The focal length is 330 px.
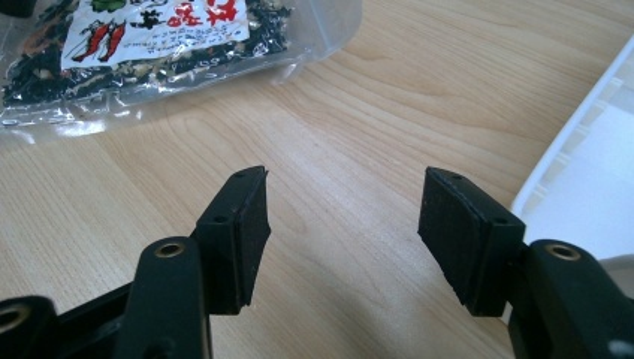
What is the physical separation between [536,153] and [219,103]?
18.6cm

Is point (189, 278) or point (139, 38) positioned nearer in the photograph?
point (189, 278)

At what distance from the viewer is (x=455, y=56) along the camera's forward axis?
22.3 centimetres

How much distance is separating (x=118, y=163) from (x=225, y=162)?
2.31 inches

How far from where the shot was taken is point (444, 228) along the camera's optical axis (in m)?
0.09

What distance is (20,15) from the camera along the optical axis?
18.2cm

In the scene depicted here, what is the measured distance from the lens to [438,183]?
0.10m

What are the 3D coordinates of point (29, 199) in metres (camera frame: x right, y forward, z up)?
(-0.148, 0.166, -0.010)

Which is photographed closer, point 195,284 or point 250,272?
point 195,284

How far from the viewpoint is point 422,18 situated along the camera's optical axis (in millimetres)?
247

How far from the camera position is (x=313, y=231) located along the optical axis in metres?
0.15

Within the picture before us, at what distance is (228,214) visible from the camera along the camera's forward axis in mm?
76

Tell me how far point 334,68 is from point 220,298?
17.7cm

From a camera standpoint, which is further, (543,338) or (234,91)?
(234,91)

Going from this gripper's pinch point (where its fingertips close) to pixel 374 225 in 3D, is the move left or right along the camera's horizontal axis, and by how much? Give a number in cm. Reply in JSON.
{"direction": "right", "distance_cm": 1.9}

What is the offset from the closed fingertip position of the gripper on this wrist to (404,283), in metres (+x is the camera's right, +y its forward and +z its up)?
(0.030, 0.030, -0.037)

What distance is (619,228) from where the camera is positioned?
0.15m

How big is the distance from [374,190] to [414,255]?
3.7 cm

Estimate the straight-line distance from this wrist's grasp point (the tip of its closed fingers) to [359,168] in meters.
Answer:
0.07

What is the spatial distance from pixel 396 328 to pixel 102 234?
0.468 ft

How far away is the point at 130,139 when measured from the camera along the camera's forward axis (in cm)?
18.6

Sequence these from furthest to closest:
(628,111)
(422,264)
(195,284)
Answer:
(628,111) > (422,264) > (195,284)

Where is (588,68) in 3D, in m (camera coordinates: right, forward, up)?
(0.184, 0.217, 0.076)

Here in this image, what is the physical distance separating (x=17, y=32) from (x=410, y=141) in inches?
10.69

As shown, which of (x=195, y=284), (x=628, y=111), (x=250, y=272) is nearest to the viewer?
(x=195, y=284)

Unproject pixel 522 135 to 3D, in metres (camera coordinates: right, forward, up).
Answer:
(0.119, 0.186, 0.026)

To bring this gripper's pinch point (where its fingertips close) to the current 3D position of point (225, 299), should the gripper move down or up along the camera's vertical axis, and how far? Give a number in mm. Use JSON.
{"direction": "down", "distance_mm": 20}
